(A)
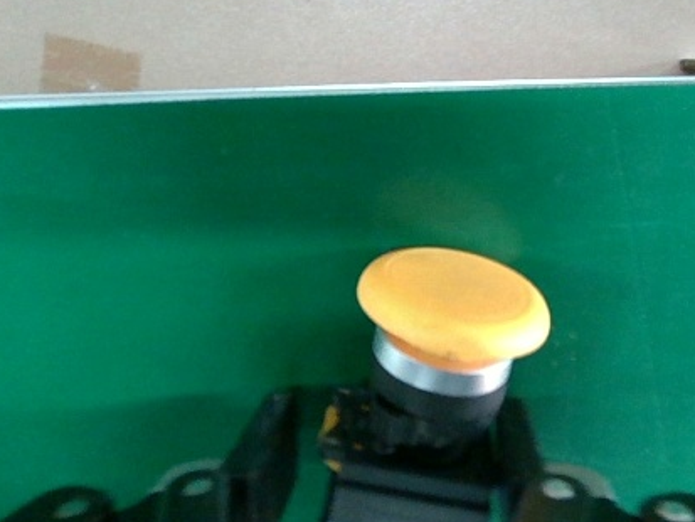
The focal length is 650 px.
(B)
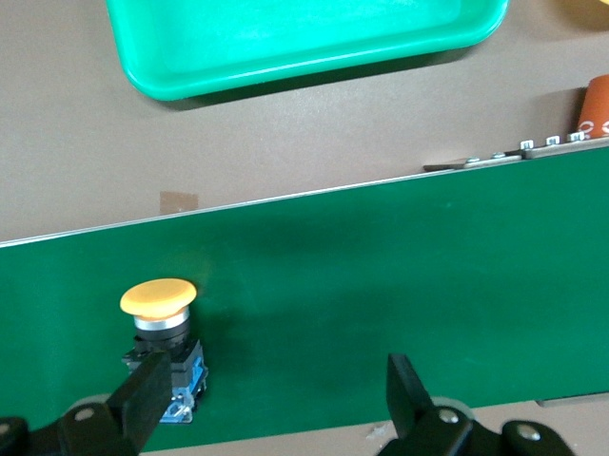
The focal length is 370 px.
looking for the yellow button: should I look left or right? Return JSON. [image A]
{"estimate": "right"}
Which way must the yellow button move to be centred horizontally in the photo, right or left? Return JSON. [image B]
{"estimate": "right"}
